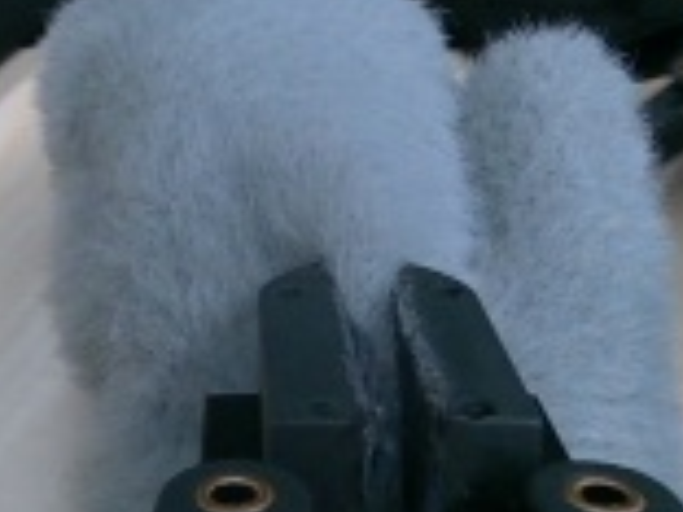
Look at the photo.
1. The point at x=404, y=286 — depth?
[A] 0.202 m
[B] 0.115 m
B
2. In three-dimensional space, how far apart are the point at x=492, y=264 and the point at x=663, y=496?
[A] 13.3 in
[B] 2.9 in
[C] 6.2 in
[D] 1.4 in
B
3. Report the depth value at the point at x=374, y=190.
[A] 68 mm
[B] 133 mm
B
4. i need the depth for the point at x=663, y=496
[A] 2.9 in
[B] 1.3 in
A
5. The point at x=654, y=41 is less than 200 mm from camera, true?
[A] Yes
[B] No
B
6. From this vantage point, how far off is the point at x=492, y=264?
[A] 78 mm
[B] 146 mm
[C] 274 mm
B
